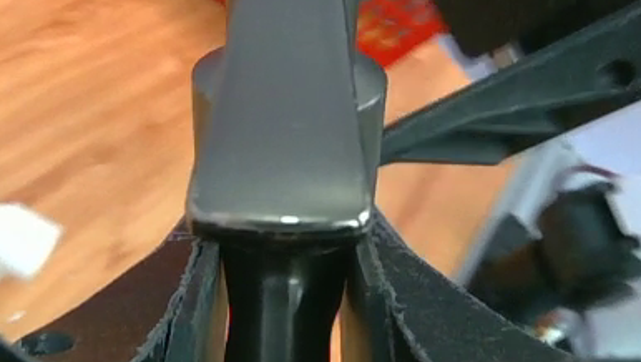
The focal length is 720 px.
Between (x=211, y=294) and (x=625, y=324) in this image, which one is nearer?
(x=211, y=294)

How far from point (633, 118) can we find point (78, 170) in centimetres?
64.9

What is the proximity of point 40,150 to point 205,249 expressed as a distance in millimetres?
391

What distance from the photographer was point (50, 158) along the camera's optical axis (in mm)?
464

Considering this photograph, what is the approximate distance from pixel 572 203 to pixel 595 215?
20 mm

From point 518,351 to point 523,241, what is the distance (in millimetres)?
661

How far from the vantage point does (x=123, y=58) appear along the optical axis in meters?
0.542

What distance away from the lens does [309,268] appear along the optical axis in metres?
0.114

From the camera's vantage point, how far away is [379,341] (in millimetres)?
87

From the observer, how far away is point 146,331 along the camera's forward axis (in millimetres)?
80

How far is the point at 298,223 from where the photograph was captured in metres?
0.109

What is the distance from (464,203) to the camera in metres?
0.713

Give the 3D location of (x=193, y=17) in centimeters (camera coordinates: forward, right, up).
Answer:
(61.2, -11.1, 14.3)

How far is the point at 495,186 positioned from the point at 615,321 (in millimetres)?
184

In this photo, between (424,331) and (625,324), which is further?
(625,324)

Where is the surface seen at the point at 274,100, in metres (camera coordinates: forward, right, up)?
(0.122, -0.008, 0.014)

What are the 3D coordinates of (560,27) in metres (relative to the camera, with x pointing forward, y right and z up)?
(0.217, 0.073, 0.047)

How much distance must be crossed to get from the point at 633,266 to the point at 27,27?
1.576 feet

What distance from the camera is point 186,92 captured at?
565mm

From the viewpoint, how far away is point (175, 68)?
22.40 inches
